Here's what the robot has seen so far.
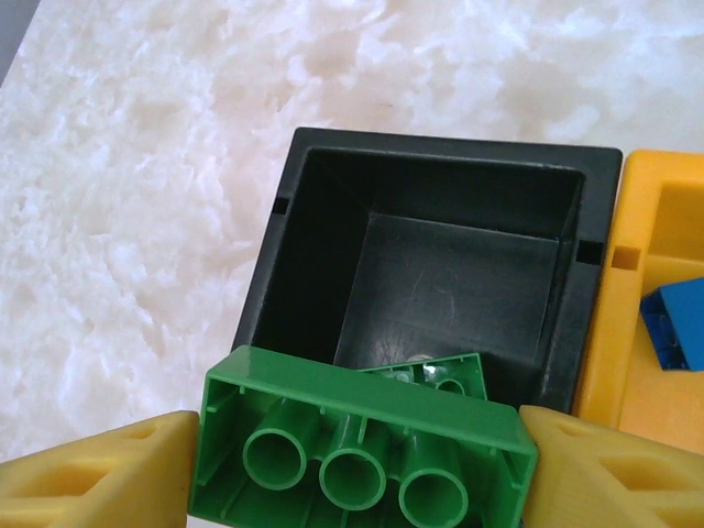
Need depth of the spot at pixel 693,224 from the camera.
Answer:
6.1 inches
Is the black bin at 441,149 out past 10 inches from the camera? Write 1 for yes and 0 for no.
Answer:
0
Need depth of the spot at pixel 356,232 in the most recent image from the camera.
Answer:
9.1 inches
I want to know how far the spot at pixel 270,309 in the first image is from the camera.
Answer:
6.8 inches
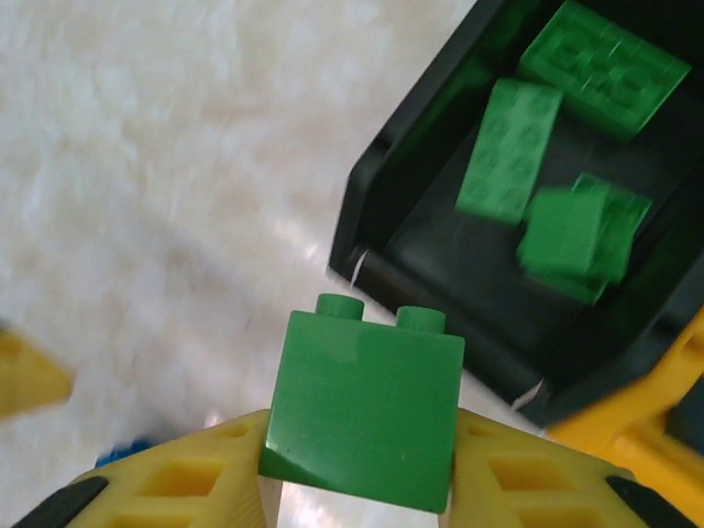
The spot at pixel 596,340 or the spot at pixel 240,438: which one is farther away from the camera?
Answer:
the spot at pixel 596,340
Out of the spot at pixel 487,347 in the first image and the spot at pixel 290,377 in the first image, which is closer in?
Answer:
the spot at pixel 290,377 in the first image
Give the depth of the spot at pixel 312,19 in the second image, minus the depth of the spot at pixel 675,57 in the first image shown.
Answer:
2.2 inches
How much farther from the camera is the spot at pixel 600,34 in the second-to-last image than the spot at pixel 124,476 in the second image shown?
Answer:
6.2 inches
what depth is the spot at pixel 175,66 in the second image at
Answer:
11.0 inches
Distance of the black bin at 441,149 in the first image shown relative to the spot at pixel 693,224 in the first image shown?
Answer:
3.7 inches
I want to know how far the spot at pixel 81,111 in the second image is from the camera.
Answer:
11.6 inches
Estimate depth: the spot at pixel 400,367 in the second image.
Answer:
3.1 inches
